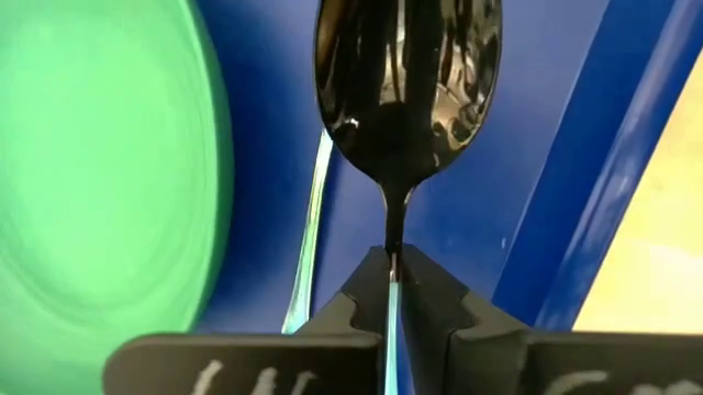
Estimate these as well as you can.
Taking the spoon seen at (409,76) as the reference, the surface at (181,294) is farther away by 8 centimeters.
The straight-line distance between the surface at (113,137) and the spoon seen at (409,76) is 16 centimeters.
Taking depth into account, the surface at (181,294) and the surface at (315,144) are 10 centimeters apart.
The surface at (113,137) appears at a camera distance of 18 centimeters.
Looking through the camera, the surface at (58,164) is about 19 centimeters away.
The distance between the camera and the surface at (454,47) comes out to 8 centimeters.
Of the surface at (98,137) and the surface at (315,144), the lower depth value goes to the surface at (315,144).
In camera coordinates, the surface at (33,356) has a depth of 19 centimeters.
